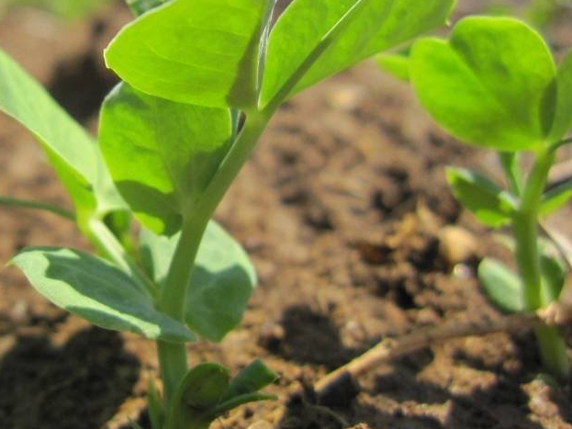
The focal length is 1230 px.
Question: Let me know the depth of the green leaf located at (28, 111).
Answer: 7.2 inches.

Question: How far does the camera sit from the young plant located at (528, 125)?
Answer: 7.6 inches.

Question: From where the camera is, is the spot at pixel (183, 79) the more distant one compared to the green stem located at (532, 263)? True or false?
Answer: False.

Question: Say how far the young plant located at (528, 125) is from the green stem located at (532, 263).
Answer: 0.9 inches.

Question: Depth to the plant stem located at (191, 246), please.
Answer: 6.9 inches.

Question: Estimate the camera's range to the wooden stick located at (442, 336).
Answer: 7.7 inches.

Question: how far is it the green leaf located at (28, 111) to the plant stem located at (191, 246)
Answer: 1.2 inches.

